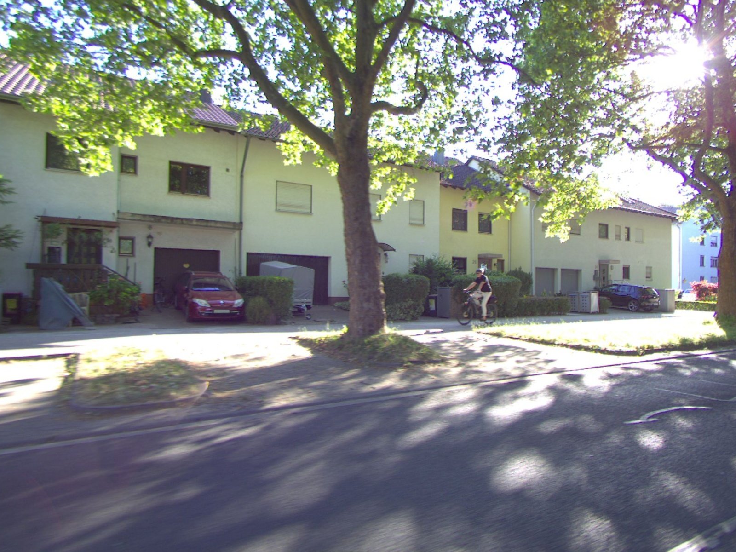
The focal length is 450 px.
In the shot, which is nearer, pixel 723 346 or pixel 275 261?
pixel 723 346

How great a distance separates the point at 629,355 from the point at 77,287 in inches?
578

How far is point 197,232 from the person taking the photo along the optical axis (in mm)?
17836

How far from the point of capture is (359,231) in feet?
28.1

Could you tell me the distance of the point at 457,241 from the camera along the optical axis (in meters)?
26.8

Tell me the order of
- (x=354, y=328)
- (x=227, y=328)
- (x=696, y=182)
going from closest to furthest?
(x=354, y=328) < (x=227, y=328) < (x=696, y=182)

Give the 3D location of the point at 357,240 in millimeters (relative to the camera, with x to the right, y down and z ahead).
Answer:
(-207, -646, 8599)

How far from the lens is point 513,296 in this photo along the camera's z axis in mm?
20422

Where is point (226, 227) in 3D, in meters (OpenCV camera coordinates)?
(-5.79, -1.89, 18.39)

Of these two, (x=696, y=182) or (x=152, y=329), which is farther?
(x=696, y=182)

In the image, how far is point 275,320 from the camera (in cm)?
1441

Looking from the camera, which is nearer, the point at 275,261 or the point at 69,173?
the point at 69,173

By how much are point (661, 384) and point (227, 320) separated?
454 inches

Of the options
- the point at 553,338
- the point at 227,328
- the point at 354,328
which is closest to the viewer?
the point at 354,328

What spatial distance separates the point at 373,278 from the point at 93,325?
8.34 meters

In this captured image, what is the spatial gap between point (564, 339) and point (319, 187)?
1307 centimetres

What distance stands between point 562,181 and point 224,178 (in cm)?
1429

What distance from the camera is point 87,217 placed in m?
13.8

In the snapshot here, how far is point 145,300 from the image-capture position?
16804 mm

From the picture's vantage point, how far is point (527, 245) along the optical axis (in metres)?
27.9

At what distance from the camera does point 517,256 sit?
2838cm

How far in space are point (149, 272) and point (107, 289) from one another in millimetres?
3088

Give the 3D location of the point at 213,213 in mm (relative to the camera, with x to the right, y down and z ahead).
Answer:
(-6227, -2440, 18188)
